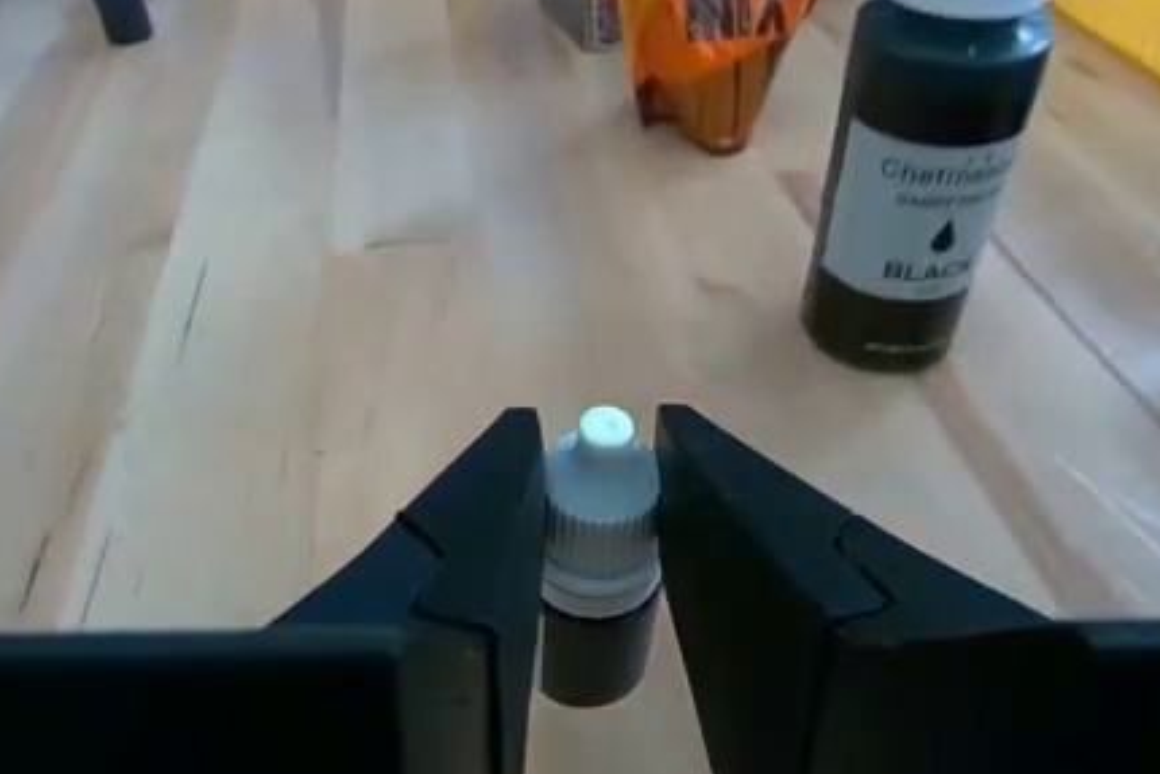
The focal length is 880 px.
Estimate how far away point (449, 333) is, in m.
0.215
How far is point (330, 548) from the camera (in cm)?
16.9
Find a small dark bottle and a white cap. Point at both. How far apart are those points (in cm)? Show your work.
Small dark bottle: at (953, 36), depth ≈ 15.1 cm
White cap: at (600, 470), depth ≈ 9.7 cm
Difference in the image plane ≈ 9.2 cm
Depth difference = 15.1 − 9.7 = 5.4 cm
Total distance = √(difference in the image plane² + depth difference²) = √(9.2² + 5.4²) = 10.7 cm
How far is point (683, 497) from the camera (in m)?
0.092
